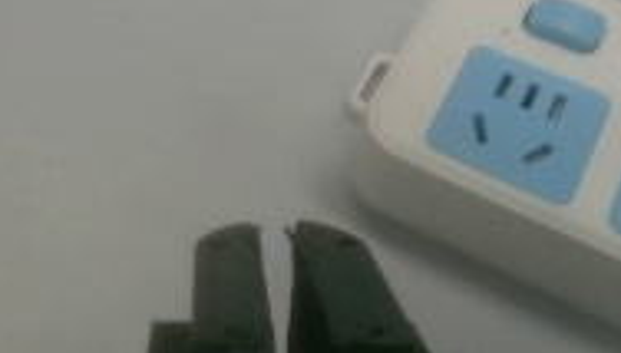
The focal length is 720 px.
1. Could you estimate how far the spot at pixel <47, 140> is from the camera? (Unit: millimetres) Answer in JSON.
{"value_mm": 191}
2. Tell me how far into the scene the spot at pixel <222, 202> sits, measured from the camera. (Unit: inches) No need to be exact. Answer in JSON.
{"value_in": 7}
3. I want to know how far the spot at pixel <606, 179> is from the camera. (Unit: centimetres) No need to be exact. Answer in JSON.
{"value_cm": 17}
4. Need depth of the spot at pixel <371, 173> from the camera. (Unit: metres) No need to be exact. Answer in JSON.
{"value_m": 0.17}
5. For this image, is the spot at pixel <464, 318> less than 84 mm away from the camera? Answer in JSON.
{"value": false}
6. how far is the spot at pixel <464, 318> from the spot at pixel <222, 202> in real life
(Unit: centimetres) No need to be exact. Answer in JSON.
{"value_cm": 7}
